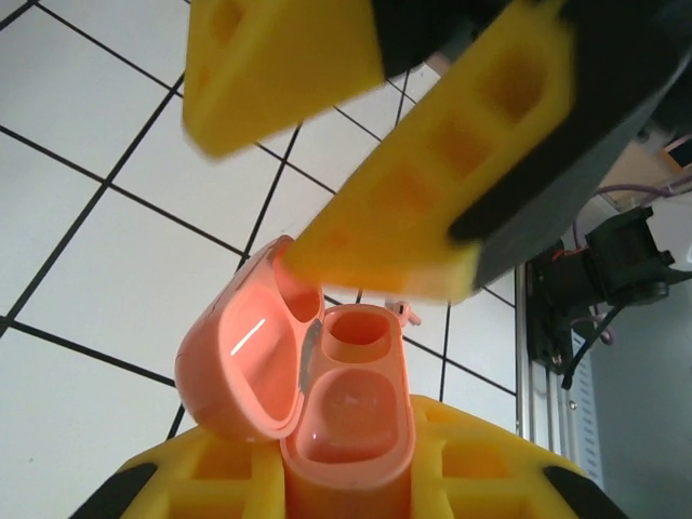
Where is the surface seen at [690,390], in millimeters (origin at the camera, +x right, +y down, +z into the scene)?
(530, 197, 648)

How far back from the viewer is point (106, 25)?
314 mm

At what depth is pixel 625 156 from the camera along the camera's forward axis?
70.2 cm

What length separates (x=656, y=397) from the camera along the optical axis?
588mm

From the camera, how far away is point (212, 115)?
0.324 feet

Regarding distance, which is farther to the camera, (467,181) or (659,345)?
(659,345)

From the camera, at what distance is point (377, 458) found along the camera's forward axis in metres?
0.06

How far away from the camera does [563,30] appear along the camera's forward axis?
0.199 feet

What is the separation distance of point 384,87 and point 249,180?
241mm

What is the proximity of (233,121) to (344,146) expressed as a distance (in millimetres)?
323

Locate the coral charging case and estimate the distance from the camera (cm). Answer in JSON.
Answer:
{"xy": [357, 406], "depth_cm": 7.5}

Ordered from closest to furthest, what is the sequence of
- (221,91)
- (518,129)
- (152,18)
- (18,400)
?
(518,129), (221,91), (18,400), (152,18)

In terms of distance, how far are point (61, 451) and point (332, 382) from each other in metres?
0.20

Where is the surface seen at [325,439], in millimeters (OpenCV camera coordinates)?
(-3, 29, 69)

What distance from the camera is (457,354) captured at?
0.40 metres

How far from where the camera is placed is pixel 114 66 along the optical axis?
0.30m

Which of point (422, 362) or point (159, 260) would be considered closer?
point (159, 260)

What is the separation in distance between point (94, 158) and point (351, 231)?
262 mm
